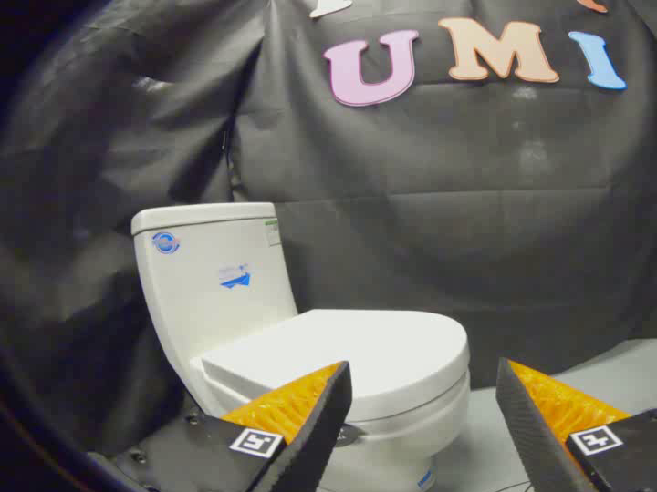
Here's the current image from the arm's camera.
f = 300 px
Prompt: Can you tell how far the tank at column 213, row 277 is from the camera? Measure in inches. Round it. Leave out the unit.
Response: 23

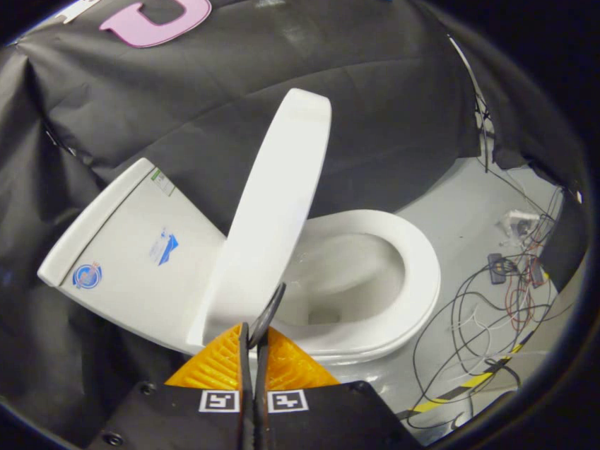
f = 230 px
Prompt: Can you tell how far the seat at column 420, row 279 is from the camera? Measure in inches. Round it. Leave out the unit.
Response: 13

